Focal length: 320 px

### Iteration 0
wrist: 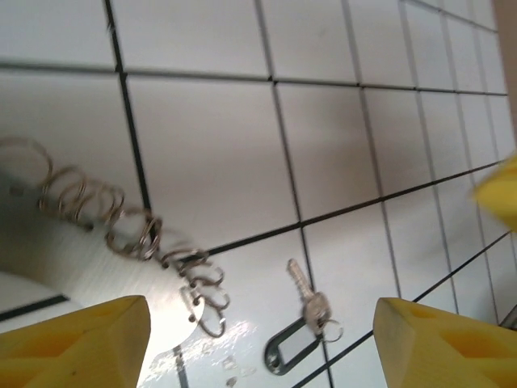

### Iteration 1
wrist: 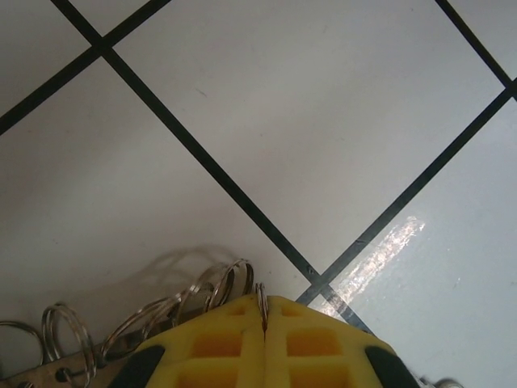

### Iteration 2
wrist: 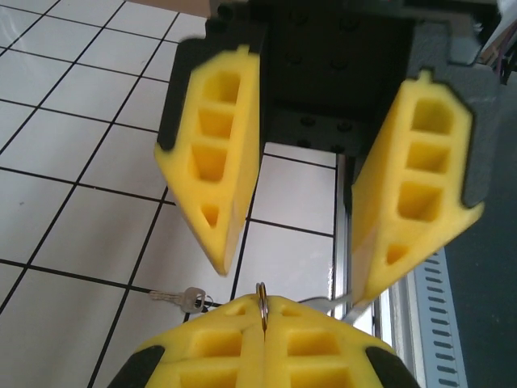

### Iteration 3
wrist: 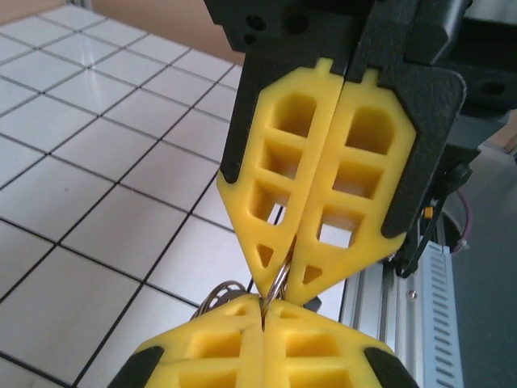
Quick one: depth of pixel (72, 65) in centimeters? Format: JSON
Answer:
{"value_cm": 54.4}
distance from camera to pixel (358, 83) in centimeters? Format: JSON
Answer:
{"value_cm": 7.6}
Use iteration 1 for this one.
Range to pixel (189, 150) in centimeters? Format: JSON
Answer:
{"value_cm": 9.9}
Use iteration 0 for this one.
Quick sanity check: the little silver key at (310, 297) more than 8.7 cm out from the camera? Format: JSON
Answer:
{"value": true}
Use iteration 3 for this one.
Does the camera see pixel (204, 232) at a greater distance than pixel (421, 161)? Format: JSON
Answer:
{"value": true}
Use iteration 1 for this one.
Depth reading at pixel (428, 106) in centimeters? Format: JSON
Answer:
{"value_cm": 11.0}
